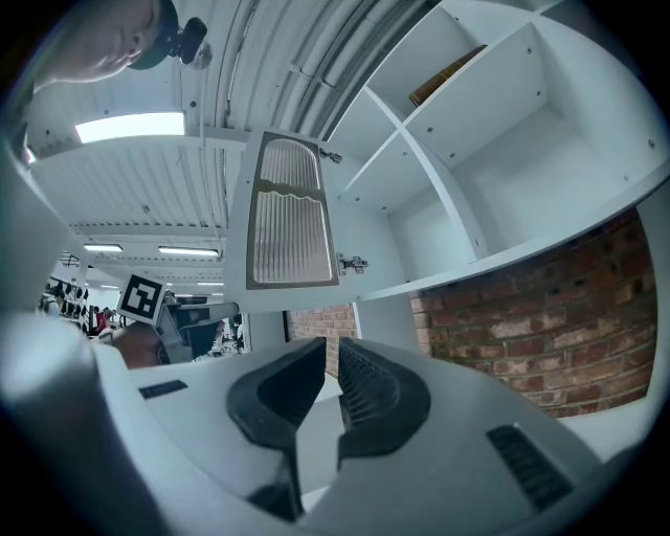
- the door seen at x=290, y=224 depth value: 386 millimetres
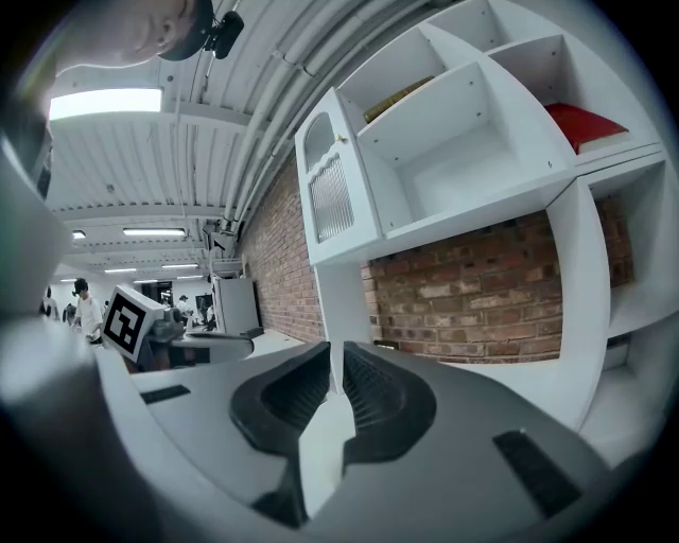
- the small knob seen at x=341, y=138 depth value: 394 millimetres
